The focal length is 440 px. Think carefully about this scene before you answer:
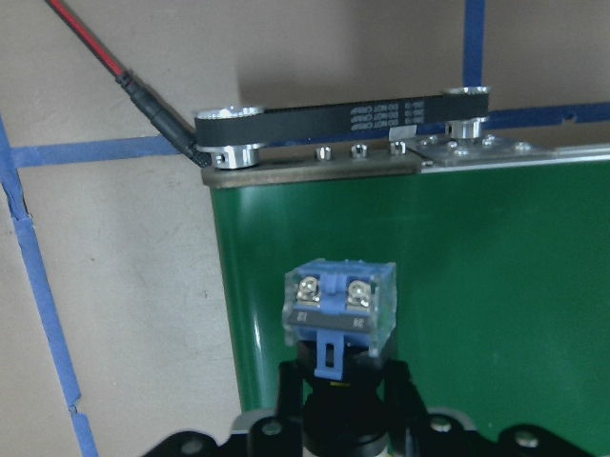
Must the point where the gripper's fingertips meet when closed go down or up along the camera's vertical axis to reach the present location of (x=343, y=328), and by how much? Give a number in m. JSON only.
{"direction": "up", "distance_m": 0.027}

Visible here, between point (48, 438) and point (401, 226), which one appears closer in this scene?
point (401, 226)

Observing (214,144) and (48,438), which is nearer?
(214,144)

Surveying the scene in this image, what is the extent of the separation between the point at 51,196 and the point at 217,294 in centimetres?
10.1

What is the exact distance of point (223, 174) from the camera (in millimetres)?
161

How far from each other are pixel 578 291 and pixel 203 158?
18.1 centimetres

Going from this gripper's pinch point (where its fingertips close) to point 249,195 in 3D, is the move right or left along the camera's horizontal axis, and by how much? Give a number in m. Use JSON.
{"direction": "left", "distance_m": 0.034}

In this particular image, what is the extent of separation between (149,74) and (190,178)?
53 mm

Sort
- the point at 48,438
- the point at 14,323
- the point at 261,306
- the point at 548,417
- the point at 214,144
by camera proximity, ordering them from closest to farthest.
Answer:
the point at 214,144, the point at 261,306, the point at 548,417, the point at 14,323, the point at 48,438

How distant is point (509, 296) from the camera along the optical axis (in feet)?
0.608

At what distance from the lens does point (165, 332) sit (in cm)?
26.0

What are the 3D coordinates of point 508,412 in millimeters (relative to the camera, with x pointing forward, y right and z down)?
(204, 93, 84)

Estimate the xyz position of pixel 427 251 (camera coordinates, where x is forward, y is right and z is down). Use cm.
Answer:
(17.6, 4.8, 0.9)

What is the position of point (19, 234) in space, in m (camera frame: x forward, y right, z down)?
(0.235, -0.153, 0.002)

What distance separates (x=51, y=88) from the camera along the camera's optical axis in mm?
212

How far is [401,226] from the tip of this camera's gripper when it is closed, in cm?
6.5

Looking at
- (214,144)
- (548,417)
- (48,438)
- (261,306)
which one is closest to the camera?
(214,144)

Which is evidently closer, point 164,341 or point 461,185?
point 461,185

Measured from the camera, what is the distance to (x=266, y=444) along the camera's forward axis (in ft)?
0.349

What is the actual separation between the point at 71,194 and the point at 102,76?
63mm

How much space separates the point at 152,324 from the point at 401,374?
0.543 feet

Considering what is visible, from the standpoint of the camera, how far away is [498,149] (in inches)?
6.96

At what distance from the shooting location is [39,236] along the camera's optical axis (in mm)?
236

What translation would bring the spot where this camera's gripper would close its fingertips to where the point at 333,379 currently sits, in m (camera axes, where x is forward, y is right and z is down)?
(-0.022, -0.004, -0.011)

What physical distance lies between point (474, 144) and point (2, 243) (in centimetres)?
24.3

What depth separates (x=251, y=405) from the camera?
0.194 metres

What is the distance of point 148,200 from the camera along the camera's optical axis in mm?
233
